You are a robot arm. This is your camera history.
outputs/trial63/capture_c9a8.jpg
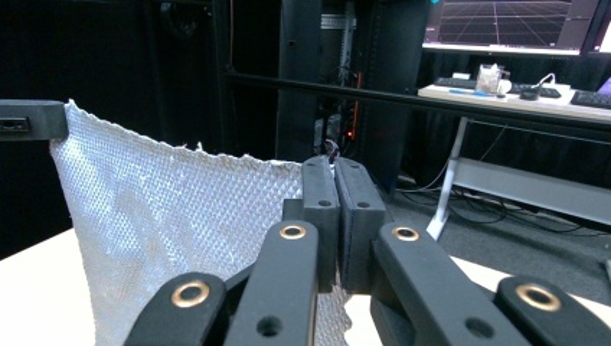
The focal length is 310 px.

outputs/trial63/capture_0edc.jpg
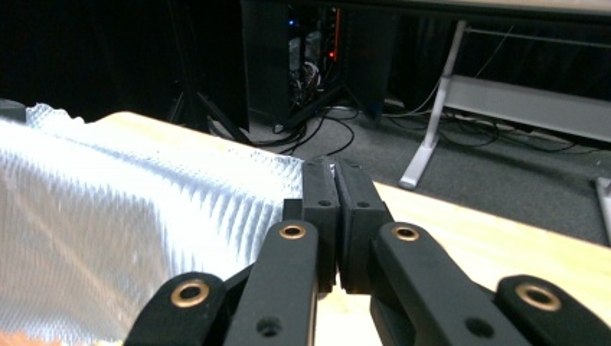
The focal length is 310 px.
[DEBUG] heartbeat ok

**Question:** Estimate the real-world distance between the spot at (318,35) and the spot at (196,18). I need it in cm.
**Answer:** 69.7

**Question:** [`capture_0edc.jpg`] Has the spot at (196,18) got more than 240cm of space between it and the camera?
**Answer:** no

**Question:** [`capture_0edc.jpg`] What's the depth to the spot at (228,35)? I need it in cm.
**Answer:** 128.5

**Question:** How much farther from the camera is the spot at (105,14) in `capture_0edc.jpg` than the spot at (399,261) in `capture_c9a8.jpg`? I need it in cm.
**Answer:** 103.7

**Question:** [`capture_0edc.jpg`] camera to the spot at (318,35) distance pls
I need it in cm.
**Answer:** 173.4

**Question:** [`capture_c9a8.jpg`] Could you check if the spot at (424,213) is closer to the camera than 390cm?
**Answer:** yes

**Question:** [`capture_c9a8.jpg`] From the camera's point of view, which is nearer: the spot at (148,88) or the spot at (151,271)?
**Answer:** spot at (151,271)

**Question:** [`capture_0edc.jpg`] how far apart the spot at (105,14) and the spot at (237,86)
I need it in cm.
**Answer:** 53.2

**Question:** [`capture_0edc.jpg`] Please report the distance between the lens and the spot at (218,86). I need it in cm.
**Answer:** 144.5

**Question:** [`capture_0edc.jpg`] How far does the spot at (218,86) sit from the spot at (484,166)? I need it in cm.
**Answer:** 129.1

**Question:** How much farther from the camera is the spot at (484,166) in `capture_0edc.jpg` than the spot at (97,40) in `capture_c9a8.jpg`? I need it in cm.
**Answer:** 38.1

